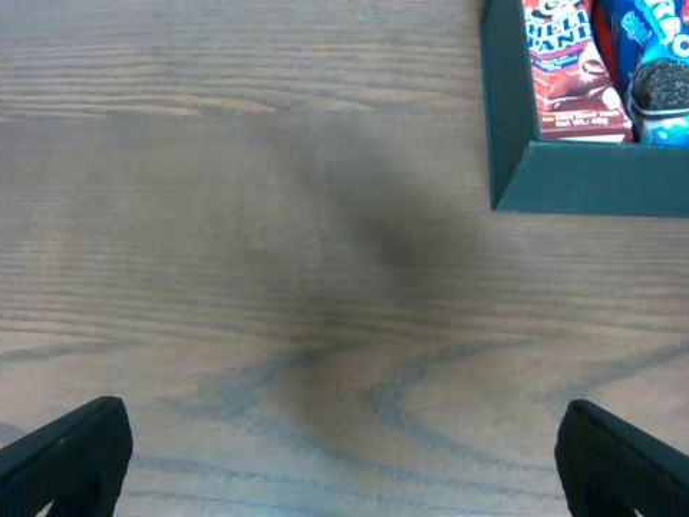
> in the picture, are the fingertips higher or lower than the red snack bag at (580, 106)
Lower.
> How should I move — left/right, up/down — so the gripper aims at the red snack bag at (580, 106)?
14.9 cm to the right, 3.1 cm up.
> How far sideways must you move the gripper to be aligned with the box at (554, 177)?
13.0 cm to the right.
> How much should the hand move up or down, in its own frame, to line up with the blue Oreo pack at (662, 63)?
5.6 cm up.
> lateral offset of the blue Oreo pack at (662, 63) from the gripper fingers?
18.9 cm to the right.
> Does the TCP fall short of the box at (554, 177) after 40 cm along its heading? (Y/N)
N.
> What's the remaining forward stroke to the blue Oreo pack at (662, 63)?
~22.2 cm.
